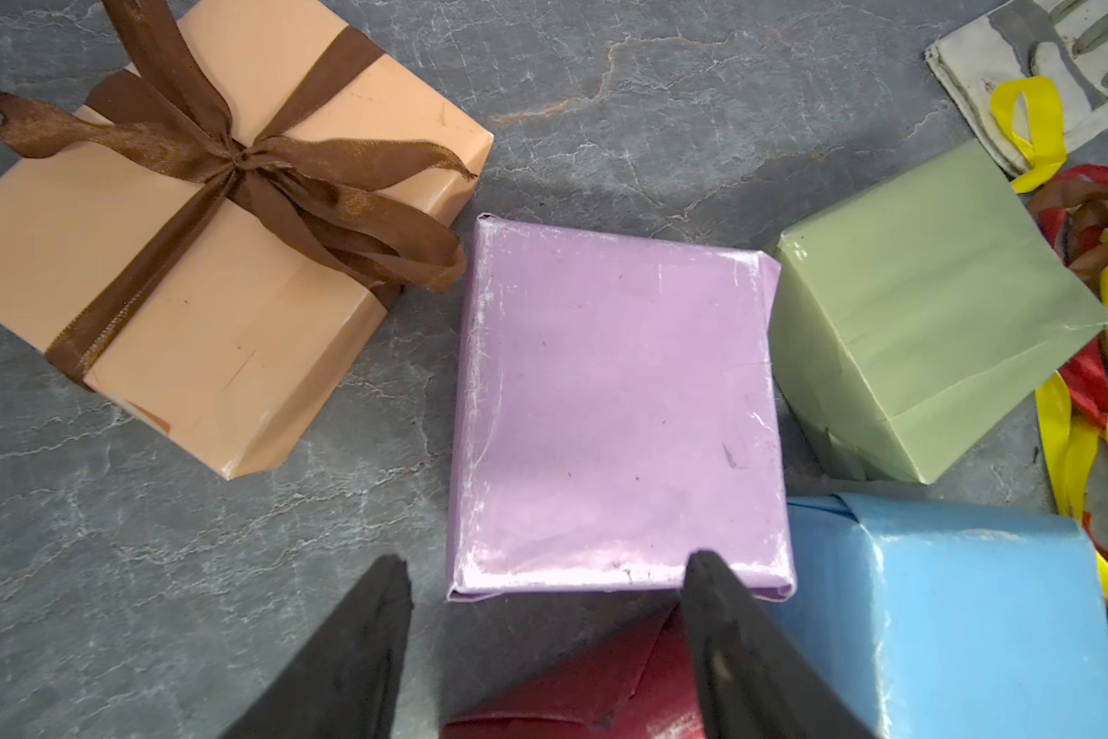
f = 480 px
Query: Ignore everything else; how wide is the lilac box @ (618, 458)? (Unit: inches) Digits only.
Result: 5.0
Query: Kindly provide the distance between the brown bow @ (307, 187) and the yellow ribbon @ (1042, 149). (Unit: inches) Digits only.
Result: 21.4
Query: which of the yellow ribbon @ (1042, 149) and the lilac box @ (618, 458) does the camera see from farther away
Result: yellow ribbon
